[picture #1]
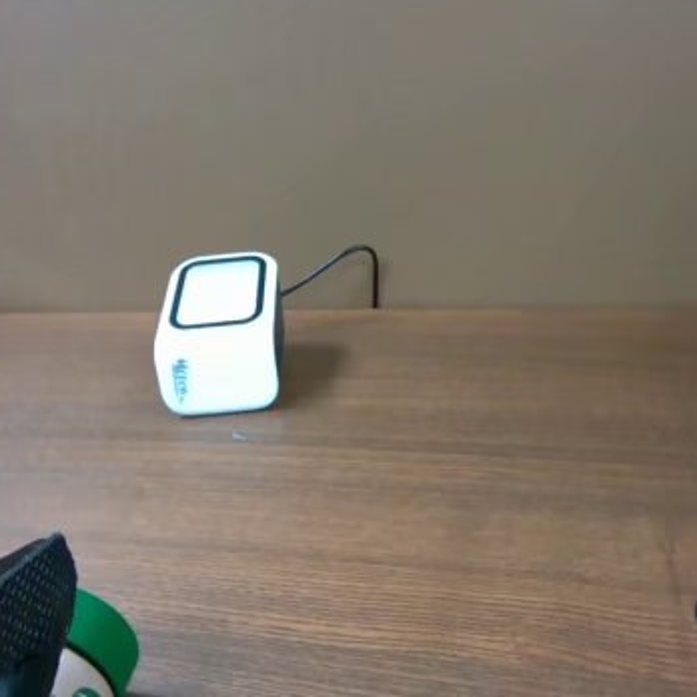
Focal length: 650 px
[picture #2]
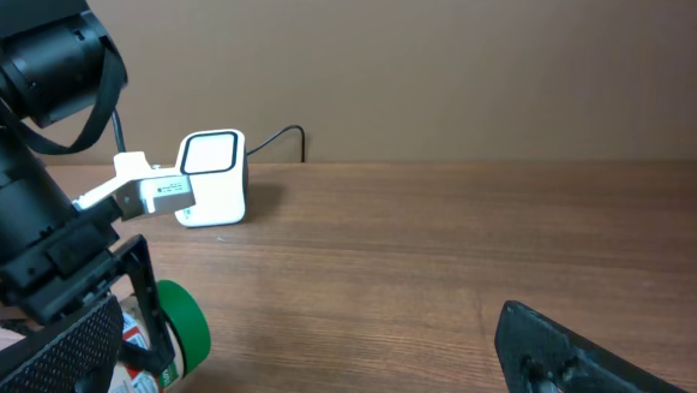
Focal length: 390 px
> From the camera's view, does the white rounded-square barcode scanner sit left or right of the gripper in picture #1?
left
